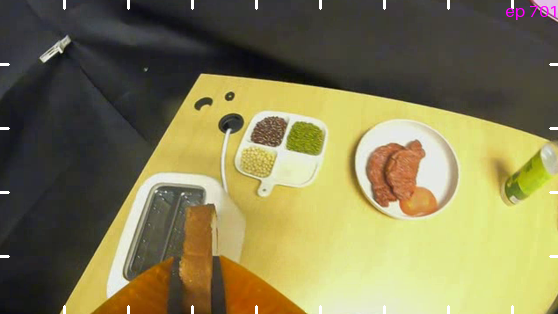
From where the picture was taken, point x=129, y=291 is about 97 millimeters away.
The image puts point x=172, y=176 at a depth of 364 millimeters.
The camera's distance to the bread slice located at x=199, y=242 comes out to 135 millimeters.
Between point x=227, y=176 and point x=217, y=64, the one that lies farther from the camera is point x=217, y=64.
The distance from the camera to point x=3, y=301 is 501 millimeters.
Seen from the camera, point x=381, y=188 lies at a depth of 476 millimeters.
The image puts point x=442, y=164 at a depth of 490 millimeters.
